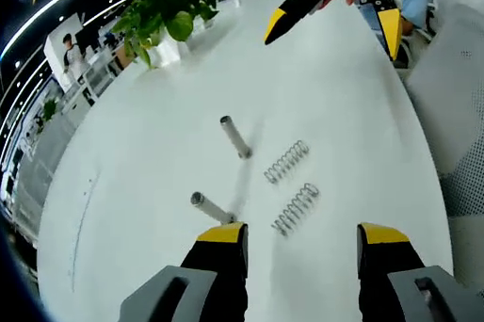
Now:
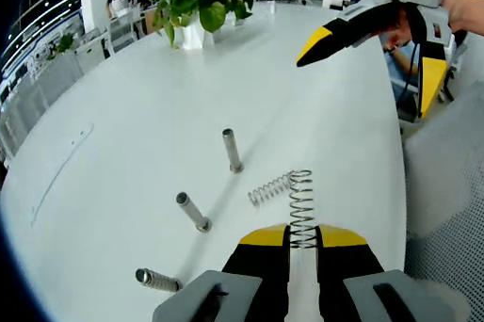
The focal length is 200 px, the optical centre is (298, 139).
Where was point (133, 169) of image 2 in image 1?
[147, 191]
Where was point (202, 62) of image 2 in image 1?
[184, 71]
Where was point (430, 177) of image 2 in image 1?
[439, 107]
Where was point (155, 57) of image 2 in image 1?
[138, 84]
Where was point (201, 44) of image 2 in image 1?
[178, 56]
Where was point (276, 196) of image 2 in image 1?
[293, 167]
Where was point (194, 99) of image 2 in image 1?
[186, 105]
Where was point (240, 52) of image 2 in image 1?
[217, 49]
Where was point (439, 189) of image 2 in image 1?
[452, 116]
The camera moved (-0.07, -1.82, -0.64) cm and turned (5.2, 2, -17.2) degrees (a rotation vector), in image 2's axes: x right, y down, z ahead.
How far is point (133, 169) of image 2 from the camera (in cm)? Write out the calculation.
Same point in image 1: (147, 191)
Lens distortion: too large to triangulate
Depth by eye: about 20.4 cm
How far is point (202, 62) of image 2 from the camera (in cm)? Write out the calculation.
Same point in image 1: (184, 71)
Lens distortion: too large to triangulate
Depth by eye: about 44.4 cm
